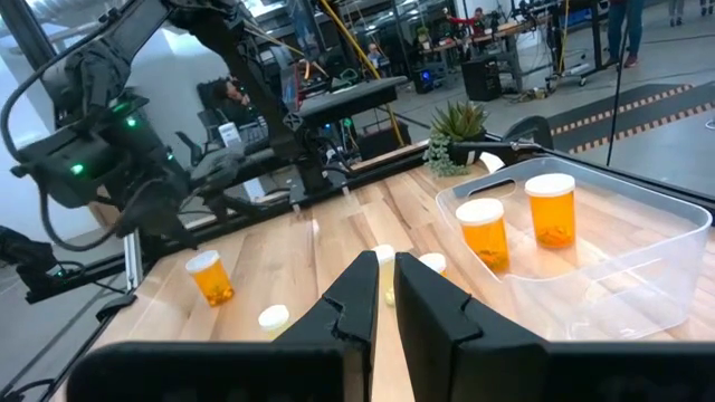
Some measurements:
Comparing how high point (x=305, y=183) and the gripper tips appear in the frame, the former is higher.
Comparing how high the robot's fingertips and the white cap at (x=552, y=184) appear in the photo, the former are lower.
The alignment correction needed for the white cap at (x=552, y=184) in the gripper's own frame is 19.2 centimetres right and 5.7 centimetres down.
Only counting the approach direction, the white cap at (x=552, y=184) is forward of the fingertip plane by 25.8 centimetres.
